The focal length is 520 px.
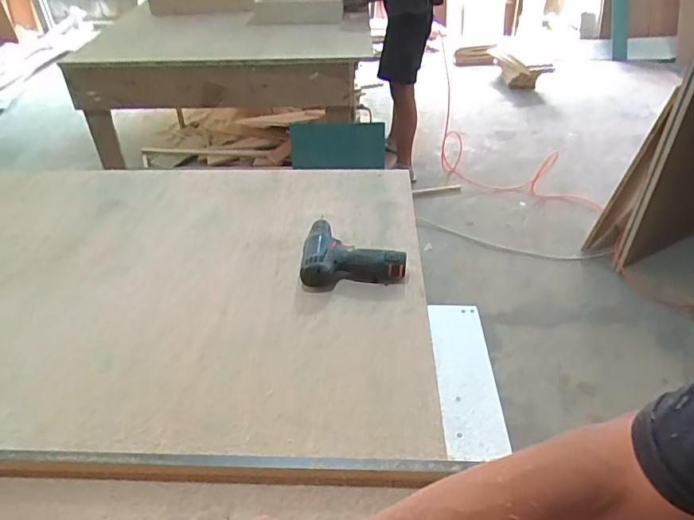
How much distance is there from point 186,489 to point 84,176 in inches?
34.23

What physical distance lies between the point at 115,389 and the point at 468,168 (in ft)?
7.440

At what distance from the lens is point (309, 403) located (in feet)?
2.379

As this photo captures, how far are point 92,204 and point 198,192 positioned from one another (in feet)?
0.732

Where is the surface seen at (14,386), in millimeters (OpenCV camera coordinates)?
(-473, 180, 735)

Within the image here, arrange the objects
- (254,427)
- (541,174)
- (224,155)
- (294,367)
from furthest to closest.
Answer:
(224,155), (541,174), (294,367), (254,427)

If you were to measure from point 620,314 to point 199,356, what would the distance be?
1.660 meters

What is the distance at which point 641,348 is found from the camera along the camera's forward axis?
70.31 inches

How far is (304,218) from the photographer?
3.555ft

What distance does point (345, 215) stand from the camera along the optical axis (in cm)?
106.5

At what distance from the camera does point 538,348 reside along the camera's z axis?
1.805 metres

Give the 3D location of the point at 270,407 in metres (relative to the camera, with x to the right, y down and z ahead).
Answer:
(-0.107, 0.207, 0.725)

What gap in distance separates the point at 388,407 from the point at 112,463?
1.160 ft

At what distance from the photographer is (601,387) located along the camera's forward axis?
5.419 feet

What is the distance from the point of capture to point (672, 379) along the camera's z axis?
1.675 meters

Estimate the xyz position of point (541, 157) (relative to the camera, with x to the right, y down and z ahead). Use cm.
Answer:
(102.1, -54.1, 270.5)

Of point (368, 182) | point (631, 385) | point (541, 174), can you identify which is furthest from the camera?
point (541, 174)

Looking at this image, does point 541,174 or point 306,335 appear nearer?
point 306,335

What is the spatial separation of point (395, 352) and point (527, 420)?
38.59 inches

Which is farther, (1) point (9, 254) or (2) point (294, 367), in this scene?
(1) point (9, 254)

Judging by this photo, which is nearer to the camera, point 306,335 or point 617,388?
point 306,335

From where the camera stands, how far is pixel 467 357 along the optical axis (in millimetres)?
783

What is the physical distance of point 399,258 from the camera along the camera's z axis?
0.904m
